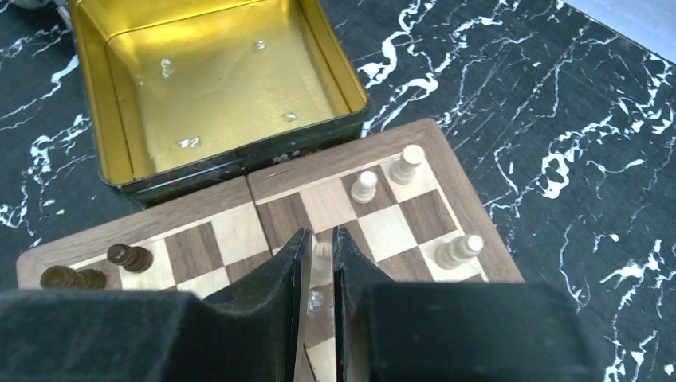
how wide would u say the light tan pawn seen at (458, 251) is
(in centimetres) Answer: Close to 1.4 cm.
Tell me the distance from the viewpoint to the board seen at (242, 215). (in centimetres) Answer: About 22.1 cm from the camera.
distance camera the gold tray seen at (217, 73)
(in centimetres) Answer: It's about 28.3 cm away.
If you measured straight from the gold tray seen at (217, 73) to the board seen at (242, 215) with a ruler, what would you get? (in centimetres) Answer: Just about 13.4 cm.
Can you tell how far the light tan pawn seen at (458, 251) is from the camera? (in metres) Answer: I'd say 0.191 m.
